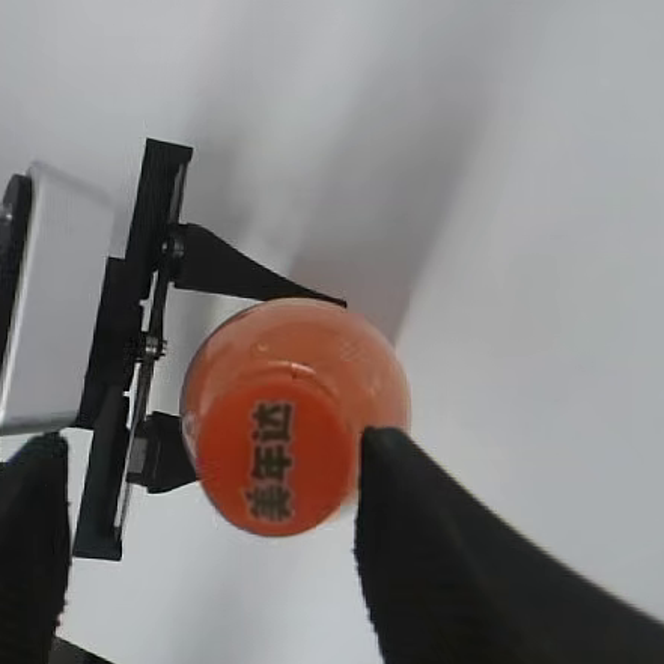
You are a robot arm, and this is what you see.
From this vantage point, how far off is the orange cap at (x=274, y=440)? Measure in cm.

Maybe 13.3 cm.

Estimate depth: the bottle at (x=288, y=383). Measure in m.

0.135 m or so.

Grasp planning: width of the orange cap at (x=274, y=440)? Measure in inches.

The orange cap at (x=274, y=440): about 1.1 in.

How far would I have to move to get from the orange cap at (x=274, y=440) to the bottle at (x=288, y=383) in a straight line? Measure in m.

It's about 0.011 m.

